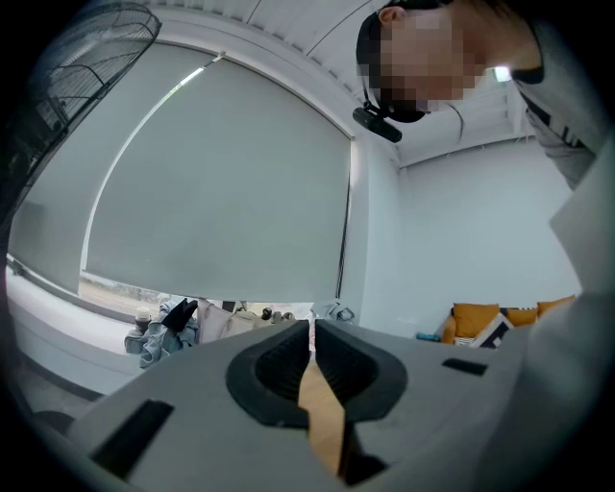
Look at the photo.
I'm wondering how far the spot at pixel <333, 369> is from the spot at pixel <207, 163>. Give it in cm. No need to be exact.
102 centimetres
What's the distance between the spot at pixel <208, 321> and the spot at pixel <405, 164> (cm)? No need to be exact.
303 centimetres
how far is the spot at pixel <421, 246> from the spot at pixel <356, 233> in real life
Give it in cm. No need to be exact.
113 centimetres
Guess how far the spot at pixel <421, 246> is from the lens. Give it in cm. No need to be exact.
167 centimetres
Find the distance between the spot at pixel <333, 369> and the camera. Give it in cm. No need to be exact.
8 centimetres
Estimate the distance between the camera and the spot at pixel <208, 321>. Give it in cm. No need to be exact.
55 centimetres
From this vantage point, how far off is the spot at pixel <356, 233> (cm)? No need to be exact.
133 centimetres
